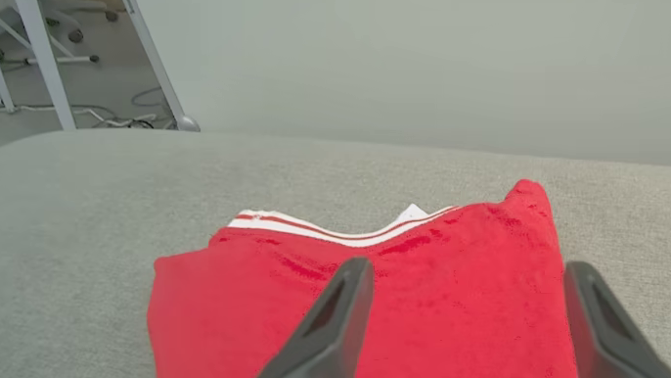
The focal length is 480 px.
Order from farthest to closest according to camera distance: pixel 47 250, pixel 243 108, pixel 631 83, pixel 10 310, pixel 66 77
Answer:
1. pixel 66 77
2. pixel 243 108
3. pixel 631 83
4. pixel 47 250
5. pixel 10 310

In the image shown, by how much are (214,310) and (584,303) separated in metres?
0.235

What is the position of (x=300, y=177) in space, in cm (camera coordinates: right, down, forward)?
(-2.9, -0.9, 44.2)

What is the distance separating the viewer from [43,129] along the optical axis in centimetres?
185.3

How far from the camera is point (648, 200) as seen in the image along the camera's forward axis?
0.328 metres

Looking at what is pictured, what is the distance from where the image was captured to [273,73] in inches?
31.71

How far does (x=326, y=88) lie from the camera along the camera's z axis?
76.5 cm

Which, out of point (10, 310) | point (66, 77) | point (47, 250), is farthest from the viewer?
point (66, 77)

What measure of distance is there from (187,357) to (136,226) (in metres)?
0.181

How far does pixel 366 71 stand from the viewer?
709mm

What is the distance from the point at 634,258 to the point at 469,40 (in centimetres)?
40.0

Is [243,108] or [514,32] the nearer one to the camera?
[514,32]

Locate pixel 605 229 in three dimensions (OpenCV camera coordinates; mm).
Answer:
(187, 27, 304)

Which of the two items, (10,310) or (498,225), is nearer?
(498,225)

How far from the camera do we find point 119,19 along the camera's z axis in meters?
3.179

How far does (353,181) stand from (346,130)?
377 millimetres

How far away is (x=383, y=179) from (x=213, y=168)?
0.166 meters

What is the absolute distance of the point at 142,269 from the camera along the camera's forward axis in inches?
14.42

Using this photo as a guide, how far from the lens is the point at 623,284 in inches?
10.18

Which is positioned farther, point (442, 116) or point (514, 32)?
point (442, 116)

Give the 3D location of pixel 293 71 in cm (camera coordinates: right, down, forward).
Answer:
(-5.9, -17.7, 78.0)

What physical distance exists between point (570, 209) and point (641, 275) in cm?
8.2

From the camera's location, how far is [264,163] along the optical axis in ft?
1.577
